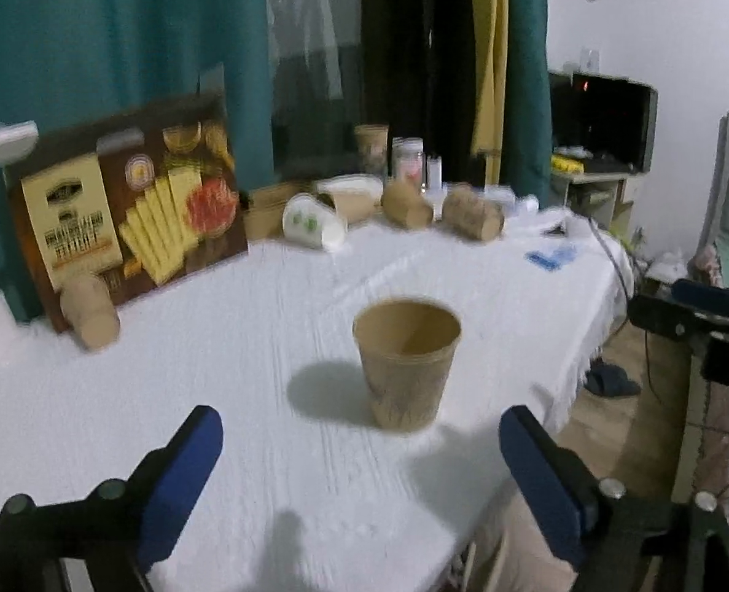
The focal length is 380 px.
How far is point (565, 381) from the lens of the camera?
0.32 metres

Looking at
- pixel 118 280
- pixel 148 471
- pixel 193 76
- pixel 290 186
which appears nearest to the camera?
pixel 148 471

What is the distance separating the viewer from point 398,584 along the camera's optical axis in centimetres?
17.4

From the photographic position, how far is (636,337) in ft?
4.97

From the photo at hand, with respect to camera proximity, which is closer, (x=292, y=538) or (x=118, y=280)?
(x=292, y=538)

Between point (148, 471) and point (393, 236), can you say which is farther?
point (393, 236)

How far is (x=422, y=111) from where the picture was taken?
3.946 feet

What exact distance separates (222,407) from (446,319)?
0.667 feet

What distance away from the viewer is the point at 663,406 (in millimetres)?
1130

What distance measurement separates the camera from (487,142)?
3.550 feet

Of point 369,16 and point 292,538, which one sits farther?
point 369,16

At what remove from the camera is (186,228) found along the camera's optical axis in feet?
1.63

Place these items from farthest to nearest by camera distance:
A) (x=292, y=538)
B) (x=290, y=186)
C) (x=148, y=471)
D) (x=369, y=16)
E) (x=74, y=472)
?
1. (x=369, y=16)
2. (x=290, y=186)
3. (x=74, y=472)
4. (x=292, y=538)
5. (x=148, y=471)

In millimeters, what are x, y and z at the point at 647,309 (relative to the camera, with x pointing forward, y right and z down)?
(164, 154, 6)

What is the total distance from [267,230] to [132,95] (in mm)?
344

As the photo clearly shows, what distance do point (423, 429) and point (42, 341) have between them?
1.657 ft

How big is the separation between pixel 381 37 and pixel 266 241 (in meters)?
1.03

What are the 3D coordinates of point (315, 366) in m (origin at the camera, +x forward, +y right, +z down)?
(0.351, -0.046, 0.066)

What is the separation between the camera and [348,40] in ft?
4.05

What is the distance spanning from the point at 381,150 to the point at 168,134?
1.550 ft

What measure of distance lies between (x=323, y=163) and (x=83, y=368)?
4.398 feet

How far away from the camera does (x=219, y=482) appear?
0.24 metres

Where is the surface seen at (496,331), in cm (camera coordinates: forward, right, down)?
(38.5, 14.1, 3.7)
